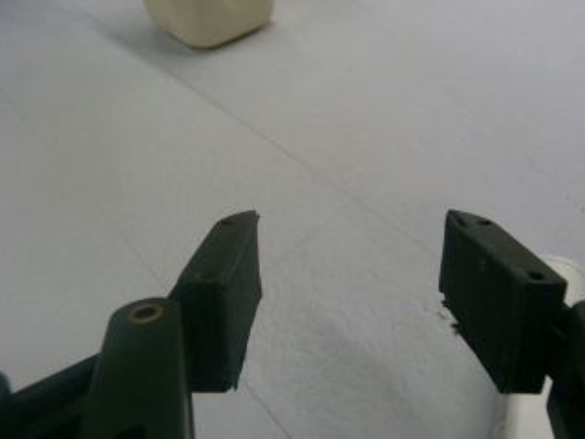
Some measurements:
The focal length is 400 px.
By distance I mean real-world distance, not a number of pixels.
So how far is point x=551, y=55 from point x=423, y=105?
around 11.2 cm
How far away from the viewer does point x=465, y=81 sit?
around 25.0 cm
Of point x=220, y=352 and point x=33, y=119, which sits deeper in the scene?
point x=33, y=119
Quick sanity check: point x=423, y=105 more than 10 cm out from the camera? Yes or no?
yes
Checking: how far is point x=331, y=88 from my camera right now?
around 25.3 cm
Point x=551, y=55 — depth?
around 26.3 cm
